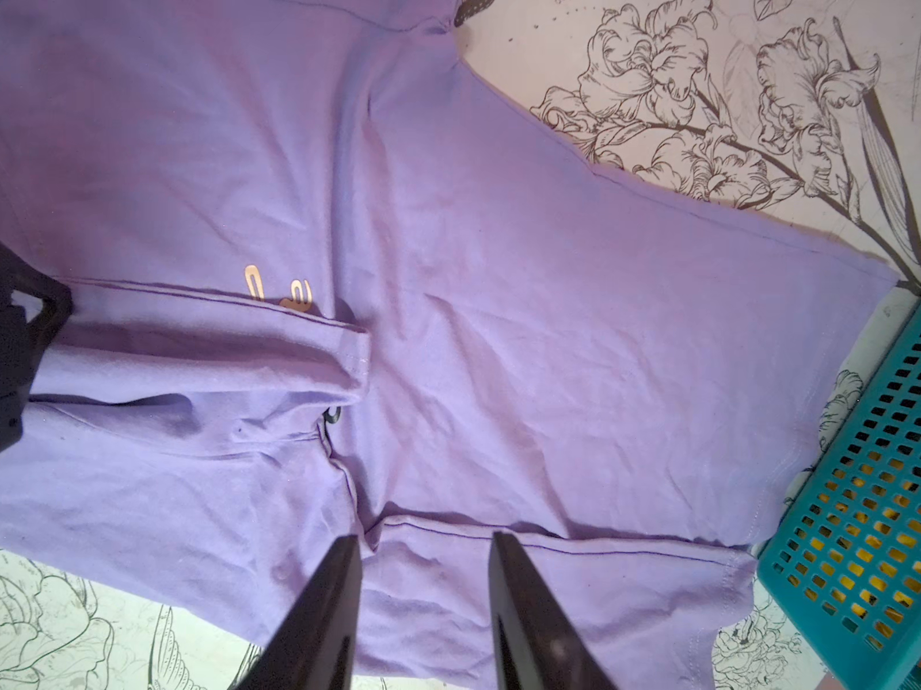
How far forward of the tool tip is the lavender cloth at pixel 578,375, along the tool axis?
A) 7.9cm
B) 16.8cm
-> B) 16.8cm
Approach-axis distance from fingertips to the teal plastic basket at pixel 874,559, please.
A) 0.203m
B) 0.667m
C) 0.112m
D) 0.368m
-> C) 0.112m
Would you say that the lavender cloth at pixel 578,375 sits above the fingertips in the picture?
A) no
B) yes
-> B) yes
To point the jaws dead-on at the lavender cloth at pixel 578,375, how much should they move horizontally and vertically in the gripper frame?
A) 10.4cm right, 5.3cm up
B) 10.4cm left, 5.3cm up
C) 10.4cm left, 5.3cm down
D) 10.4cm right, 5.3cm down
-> D) 10.4cm right, 5.3cm down
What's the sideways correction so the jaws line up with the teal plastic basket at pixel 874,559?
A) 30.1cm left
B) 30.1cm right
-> B) 30.1cm right
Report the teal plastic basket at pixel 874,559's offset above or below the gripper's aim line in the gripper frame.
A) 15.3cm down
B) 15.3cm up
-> A) 15.3cm down
